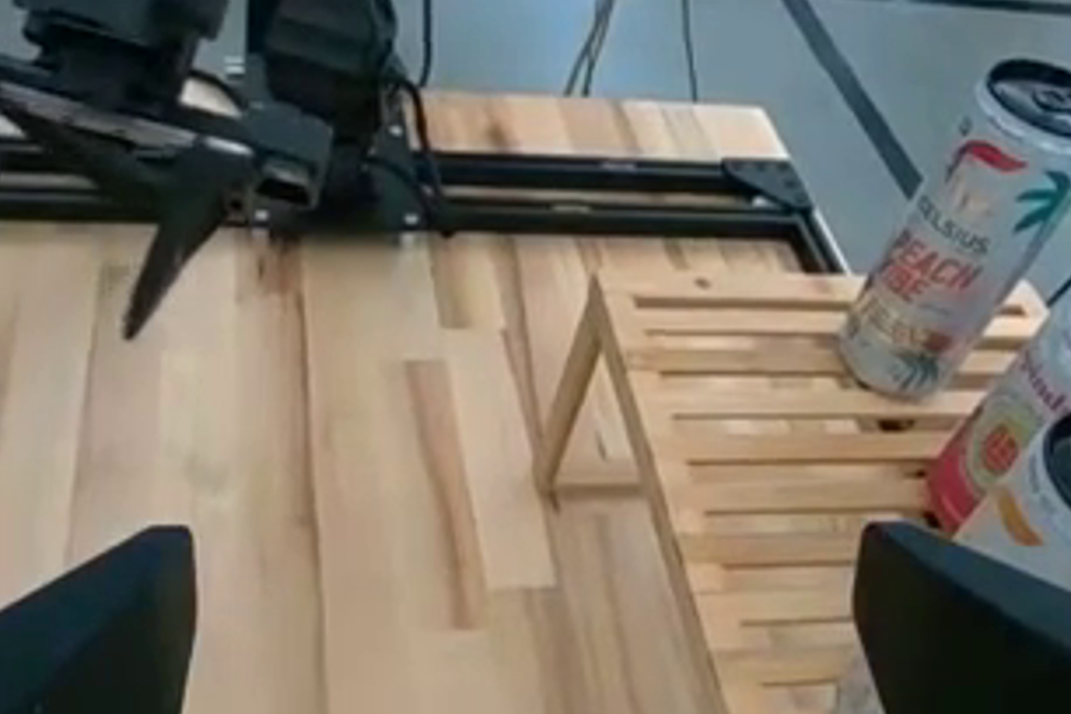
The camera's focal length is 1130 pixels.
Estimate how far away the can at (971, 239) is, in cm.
49.0
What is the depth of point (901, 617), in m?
0.098
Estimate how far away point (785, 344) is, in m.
0.564
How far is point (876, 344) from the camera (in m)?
0.535
